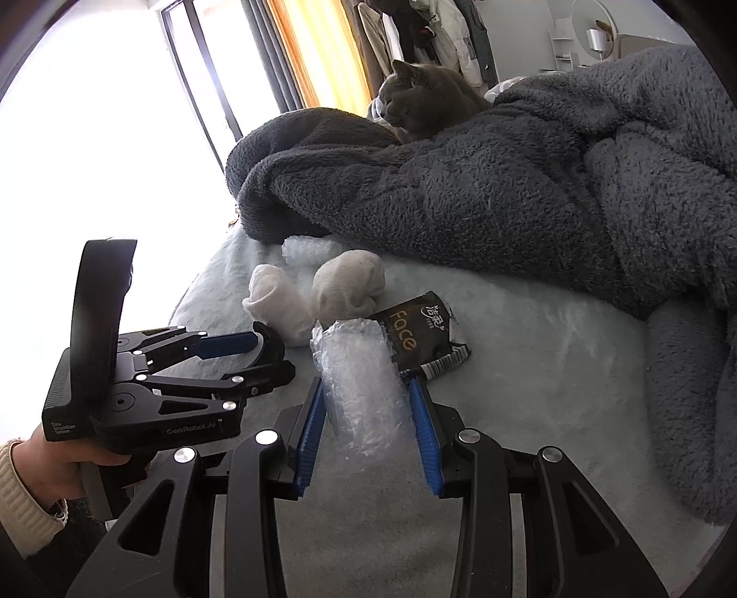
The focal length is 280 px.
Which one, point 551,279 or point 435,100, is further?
point 435,100

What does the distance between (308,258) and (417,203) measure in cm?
12.2

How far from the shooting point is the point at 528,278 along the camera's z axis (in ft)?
0.686

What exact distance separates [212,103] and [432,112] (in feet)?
7.679

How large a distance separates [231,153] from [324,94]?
153.4 centimetres

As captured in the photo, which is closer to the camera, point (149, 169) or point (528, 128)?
point (528, 128)

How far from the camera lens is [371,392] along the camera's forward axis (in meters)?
0.105

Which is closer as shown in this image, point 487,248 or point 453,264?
point 487,248

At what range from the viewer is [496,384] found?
149mm

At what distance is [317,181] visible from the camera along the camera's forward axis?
276 mm

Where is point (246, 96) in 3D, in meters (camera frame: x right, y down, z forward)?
(-0.961, -1.690, 1.604)

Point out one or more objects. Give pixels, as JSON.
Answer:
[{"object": "bright window", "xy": [114, 115]}]

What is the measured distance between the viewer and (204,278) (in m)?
0.362

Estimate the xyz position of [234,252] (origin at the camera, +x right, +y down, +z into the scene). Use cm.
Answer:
(-19.8, -8.6, 38.2)

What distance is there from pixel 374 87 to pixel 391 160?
4.911ft

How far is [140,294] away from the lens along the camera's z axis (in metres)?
1.053

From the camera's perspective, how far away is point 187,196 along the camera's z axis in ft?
4.965

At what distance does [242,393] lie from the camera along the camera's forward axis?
0.147 m
